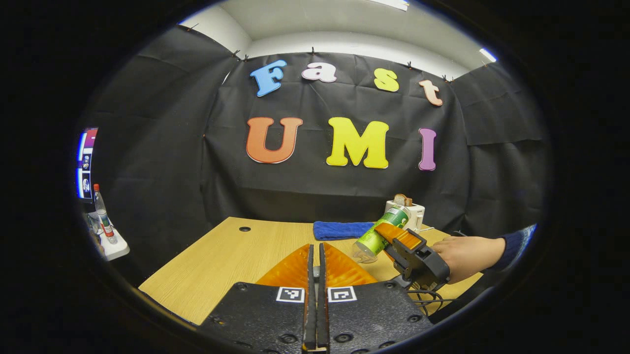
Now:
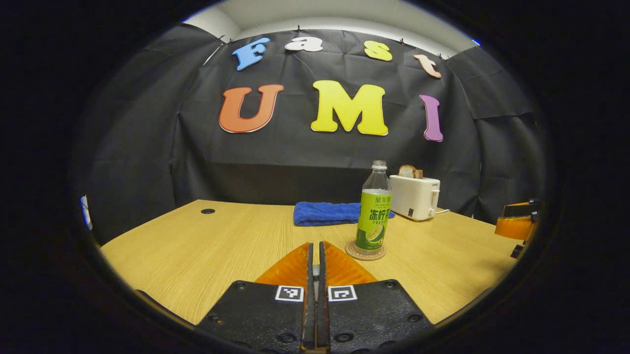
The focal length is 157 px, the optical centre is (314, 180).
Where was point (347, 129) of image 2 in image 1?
[355, 163]
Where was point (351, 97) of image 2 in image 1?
[360, 134]
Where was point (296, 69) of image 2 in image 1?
[312, 102]
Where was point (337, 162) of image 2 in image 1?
[346, 190]
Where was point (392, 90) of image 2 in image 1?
[395, 124]
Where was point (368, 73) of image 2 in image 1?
[376, 107]
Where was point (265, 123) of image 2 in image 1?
[288, 156]
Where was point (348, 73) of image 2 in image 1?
[358, 108]
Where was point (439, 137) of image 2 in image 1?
[431, 167]
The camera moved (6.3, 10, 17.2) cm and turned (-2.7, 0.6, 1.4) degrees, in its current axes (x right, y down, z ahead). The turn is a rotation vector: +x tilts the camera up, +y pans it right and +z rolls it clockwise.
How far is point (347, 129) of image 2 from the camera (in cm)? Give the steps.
Same point in image 1: (355, 163)
Lens distortion: too large to triangulate
Depth: about 60.5 cm
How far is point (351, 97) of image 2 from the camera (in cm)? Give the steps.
Same point in image 1: (360, 134)
Lens distortion: too large to triangulate
Depth: about 60.1 cm
